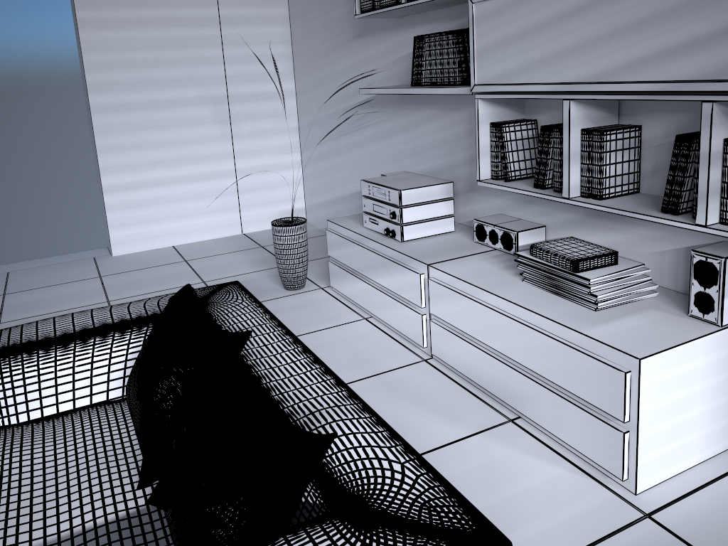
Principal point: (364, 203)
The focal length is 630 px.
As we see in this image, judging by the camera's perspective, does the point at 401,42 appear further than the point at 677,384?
Yes

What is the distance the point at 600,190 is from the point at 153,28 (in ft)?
12.5

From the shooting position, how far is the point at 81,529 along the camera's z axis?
1.48 m

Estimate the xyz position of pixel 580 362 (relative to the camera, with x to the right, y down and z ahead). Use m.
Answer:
(0.69, 0.51, 2.01)

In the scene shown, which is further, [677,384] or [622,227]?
[622,227]

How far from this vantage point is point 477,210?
3.35 meters

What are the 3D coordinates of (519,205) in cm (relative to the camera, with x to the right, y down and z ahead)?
(75, 1, 304)

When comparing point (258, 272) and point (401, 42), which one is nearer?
point (401, 42)

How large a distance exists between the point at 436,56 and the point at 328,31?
1794 millimetres

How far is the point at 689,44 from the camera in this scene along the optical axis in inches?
71.2

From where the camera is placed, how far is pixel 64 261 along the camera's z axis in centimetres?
496

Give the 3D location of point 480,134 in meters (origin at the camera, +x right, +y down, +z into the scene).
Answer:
(0.52, -0.31, 2.79)

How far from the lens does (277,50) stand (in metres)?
5.35

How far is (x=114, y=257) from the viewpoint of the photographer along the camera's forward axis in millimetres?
4960

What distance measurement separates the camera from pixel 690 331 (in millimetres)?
1979

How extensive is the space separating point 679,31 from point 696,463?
4.49ft

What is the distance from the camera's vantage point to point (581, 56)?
217cm

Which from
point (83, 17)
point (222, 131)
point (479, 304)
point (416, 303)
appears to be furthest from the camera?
point (222, 131)

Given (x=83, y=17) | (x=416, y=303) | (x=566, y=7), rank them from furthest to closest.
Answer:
1. (x=83, y=17)
2. (x=416, y=303)
3. (x=566, y=7)

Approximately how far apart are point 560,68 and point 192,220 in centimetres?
372

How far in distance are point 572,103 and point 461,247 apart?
39.5 inches

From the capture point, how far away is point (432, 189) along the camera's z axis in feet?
10.5

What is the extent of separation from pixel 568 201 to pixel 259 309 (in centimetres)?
121
